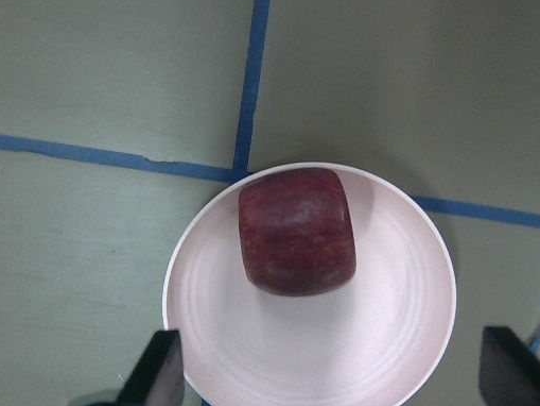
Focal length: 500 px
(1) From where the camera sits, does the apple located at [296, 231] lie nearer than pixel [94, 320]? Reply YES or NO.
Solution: YES
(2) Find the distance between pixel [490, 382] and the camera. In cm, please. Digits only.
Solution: 13.3
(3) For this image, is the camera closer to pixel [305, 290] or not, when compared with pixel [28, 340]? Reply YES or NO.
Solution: YES
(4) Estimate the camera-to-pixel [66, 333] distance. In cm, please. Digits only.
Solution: 36.3
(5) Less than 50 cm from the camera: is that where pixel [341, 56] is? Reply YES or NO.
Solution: YES
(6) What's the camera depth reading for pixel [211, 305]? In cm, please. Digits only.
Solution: 34.9
